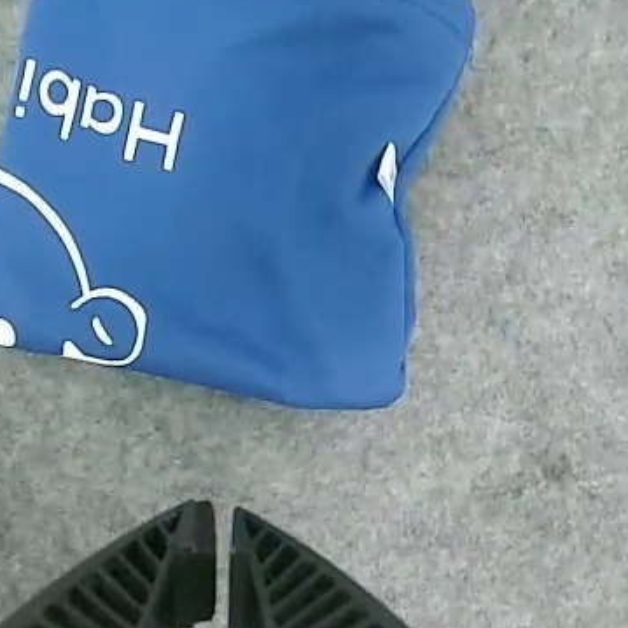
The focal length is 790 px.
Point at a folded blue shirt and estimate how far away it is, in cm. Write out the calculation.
Pixel: (219, 170)
Edge pixels: (7, 118), (407, 199)
Size in the image = sqrt((407 - 7)**2 + (199 - 118)**2) = 408 px
True size ~ 13.6 cm
Distance = focal length * true size / size in the image = 790 * 13.6 / 408 = 26.3 cm
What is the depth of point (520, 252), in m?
0.315
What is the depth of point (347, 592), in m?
0.111
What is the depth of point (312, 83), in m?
0.265
